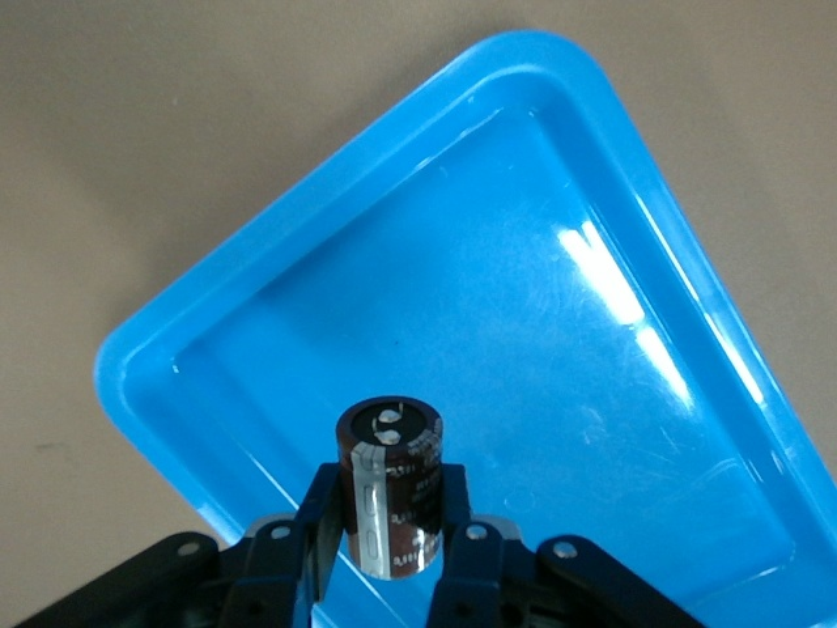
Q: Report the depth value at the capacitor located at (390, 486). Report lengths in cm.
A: 13 centimeters
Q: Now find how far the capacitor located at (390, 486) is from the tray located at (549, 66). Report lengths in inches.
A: 6 inches
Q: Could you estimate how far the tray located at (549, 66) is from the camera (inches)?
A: 7 inches
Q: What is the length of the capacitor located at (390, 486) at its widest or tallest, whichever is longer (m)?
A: 0.05 meters
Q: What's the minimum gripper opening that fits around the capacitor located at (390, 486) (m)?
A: 0.03 meters
